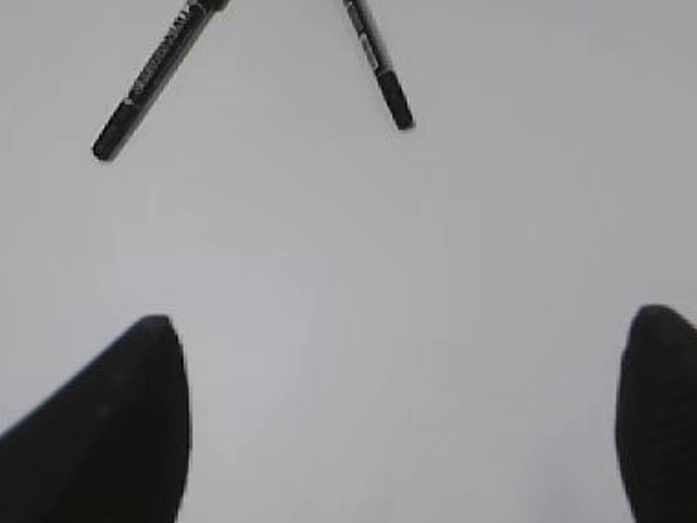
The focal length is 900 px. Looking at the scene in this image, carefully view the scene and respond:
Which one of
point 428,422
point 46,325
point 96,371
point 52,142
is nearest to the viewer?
point 96,371

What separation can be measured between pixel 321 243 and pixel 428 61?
10.4 centimetres

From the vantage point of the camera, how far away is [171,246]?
0.377 m

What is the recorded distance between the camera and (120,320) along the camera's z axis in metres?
0.364

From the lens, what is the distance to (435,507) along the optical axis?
0.320 metres

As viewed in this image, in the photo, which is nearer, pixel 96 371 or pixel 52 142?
pixel 96 371

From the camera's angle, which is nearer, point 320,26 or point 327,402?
point 327,402

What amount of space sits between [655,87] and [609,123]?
3.0 centimetres

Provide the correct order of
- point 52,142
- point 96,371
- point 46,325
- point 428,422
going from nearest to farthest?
point 96,371, point 428,422, point 46,325, point 52,142

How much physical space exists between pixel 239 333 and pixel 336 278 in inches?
1.70

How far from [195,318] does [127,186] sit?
0.234 ft

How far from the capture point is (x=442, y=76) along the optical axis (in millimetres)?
404

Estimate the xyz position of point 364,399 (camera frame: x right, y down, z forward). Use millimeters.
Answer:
(6, 51, 340)

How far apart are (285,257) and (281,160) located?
47 mm

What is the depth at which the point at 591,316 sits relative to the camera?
345mm

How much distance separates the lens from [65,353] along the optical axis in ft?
1.183

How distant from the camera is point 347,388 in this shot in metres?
0.342

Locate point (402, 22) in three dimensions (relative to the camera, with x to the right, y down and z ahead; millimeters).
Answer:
(25, -113, 420)

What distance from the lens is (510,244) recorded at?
36.2cm

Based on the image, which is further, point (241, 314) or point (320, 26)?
point (320, 26)

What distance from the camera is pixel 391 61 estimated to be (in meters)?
0.411

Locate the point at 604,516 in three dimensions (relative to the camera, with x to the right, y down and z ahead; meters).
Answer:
(0.088, 0.087, 0.313)

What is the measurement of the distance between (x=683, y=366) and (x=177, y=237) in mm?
301
